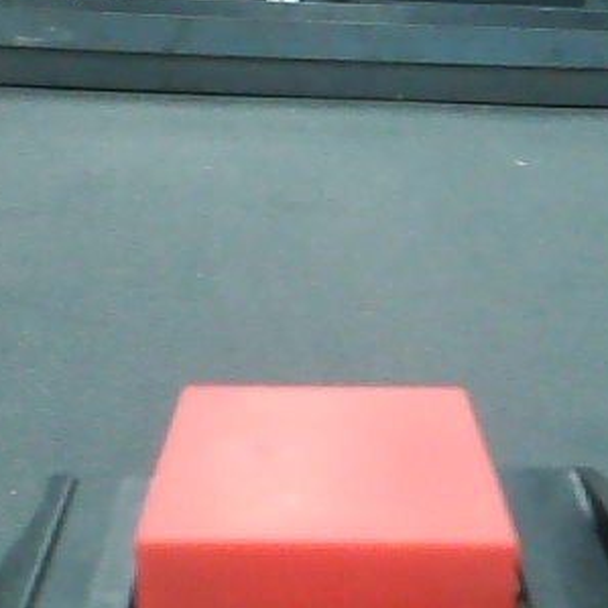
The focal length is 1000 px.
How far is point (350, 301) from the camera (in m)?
0.641
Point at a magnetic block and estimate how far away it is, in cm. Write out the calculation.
Position in the image: (326, 543)
Edge pixels: (137, 586), (517, 586)
Span in pixels = 517 - 137 = 380 px
Actual span: about 3.2 cm
Distance = focal length * actual span / span in pixels = 1000 * 3.2 / 380 = 8.4 cm
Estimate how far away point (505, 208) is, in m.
0.785
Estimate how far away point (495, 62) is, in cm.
101.1
